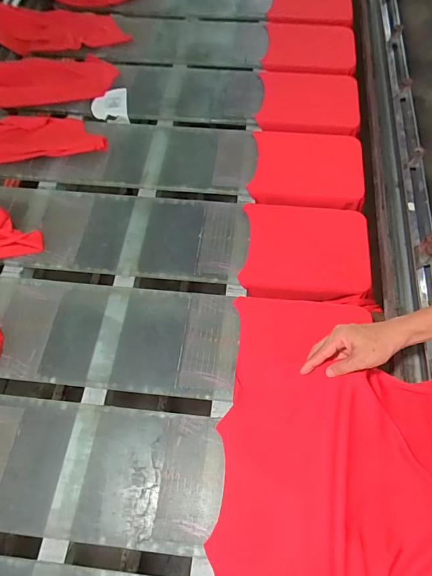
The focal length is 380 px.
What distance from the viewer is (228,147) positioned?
0.915 metres

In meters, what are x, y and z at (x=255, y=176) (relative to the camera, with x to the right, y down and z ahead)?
(0.086, -0.242, 0.871)

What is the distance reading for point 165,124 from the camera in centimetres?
96.4

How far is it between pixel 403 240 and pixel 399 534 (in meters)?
0.526

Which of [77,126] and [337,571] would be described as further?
[77,126]

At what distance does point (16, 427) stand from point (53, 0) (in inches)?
49.27

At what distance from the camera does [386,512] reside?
51.3 cm

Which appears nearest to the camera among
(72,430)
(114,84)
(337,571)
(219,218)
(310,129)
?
(337,571)

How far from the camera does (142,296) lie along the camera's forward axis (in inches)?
28.86

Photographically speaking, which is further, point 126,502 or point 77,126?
point 77,126

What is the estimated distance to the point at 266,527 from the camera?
0.524 m

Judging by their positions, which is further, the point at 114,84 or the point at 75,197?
the point at 114,84

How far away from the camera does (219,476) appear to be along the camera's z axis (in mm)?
549

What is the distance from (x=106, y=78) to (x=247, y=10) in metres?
0.486

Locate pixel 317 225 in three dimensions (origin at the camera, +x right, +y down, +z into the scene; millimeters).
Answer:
(211, -126, 807)

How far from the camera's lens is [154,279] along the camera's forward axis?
754 millimetres

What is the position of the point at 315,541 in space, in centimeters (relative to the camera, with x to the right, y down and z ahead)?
(14.5, 37.0, 50.9)

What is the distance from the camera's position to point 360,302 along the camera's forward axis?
732mm

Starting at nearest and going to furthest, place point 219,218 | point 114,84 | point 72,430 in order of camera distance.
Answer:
point 72,430 < point 219,218 < point 114,84

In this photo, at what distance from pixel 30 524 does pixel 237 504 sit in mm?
308

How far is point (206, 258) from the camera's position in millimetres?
768

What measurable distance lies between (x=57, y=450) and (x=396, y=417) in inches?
21.41

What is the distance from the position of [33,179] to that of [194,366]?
23.37 inches
